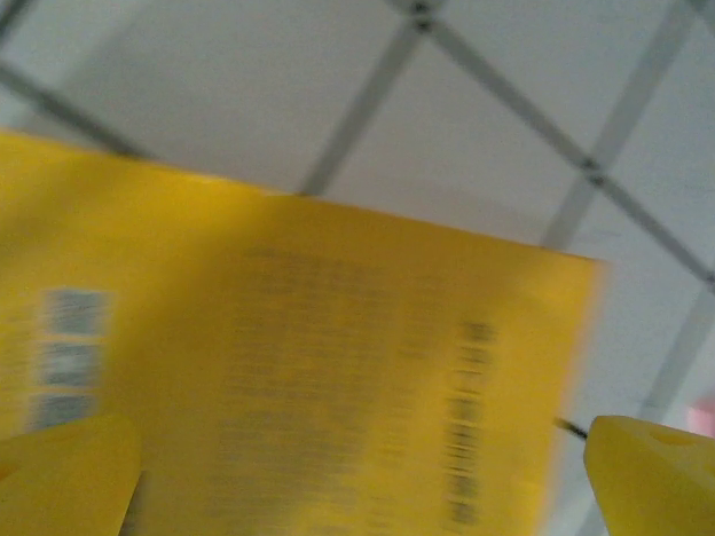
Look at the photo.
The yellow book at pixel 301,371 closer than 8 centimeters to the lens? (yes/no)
No.

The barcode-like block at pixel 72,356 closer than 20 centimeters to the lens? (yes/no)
Yes.

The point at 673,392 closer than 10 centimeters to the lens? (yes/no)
No.

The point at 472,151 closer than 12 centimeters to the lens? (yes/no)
No.

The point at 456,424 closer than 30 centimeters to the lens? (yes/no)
Yes.

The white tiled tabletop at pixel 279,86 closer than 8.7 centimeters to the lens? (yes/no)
No.

